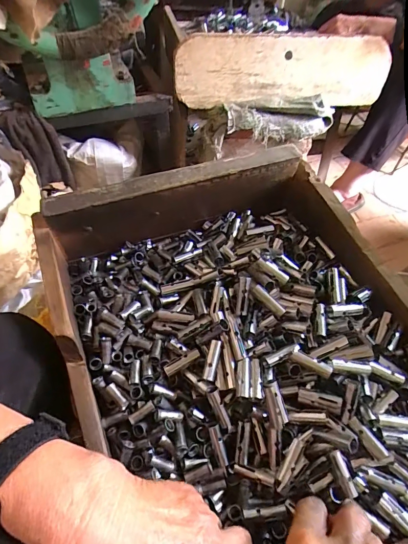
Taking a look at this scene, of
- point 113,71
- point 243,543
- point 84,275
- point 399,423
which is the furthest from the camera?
point 113,71

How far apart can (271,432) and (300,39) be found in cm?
89.3

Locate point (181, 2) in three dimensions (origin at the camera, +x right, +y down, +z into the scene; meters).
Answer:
(-0.097, -1.175, 1.531)

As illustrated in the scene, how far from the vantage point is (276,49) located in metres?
0.845

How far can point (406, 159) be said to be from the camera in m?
1.416

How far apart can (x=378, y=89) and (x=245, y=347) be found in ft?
3.076

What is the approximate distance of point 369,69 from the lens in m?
0.900

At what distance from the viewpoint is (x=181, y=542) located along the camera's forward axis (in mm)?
218

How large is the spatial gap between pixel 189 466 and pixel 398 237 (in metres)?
1.149

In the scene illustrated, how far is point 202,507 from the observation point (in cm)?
24.1

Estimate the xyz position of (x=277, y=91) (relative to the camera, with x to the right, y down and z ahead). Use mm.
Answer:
(191, -470, 912)

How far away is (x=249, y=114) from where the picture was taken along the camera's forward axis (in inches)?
34.19

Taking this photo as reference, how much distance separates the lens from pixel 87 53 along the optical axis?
2.435ft

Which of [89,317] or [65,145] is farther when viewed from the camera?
[65,145]

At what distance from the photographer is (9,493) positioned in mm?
207

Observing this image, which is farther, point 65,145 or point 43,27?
point 65,145

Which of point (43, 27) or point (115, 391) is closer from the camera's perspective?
point (115, 391)

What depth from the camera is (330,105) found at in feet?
3.089

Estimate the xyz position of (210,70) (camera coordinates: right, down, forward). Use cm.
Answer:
(1.7, -49.1, 85.3)

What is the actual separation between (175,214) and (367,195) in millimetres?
1116

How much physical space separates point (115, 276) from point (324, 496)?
0.947ft

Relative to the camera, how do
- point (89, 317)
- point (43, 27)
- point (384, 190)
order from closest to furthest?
1. point (89, 317)
2. point (43, 27)
3. point (384, 190)

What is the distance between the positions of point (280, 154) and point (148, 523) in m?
0.383
